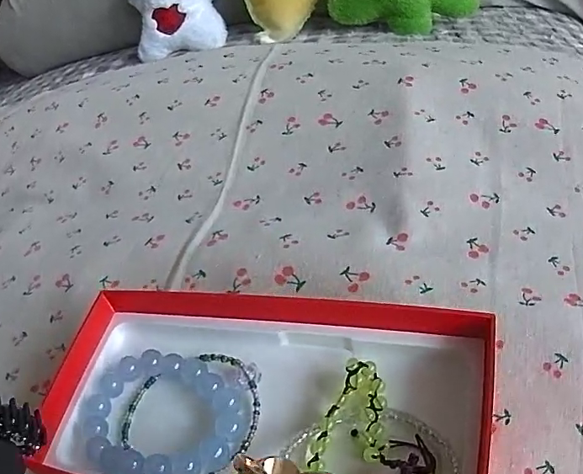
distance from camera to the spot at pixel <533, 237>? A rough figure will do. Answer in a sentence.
I'd estimate 28 cm.
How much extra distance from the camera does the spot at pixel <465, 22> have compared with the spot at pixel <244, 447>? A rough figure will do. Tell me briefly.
38 cm more distance.
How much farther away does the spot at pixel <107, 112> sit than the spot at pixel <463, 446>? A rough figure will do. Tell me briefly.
About 29 cm further away.
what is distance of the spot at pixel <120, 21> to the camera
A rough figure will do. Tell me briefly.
66 cm or so.
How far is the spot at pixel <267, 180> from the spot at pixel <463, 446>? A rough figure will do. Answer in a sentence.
The distance is about 24 cm.
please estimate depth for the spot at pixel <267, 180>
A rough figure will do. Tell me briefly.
36 cm.
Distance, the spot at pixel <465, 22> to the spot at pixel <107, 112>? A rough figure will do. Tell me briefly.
Roughly 41 cm.
